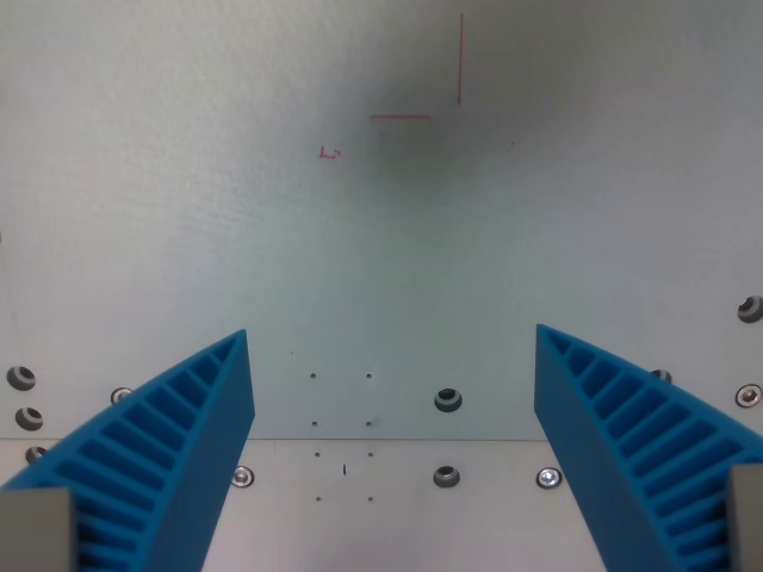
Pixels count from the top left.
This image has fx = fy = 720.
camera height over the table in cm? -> 41.2
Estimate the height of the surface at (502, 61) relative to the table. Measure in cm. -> 0.0
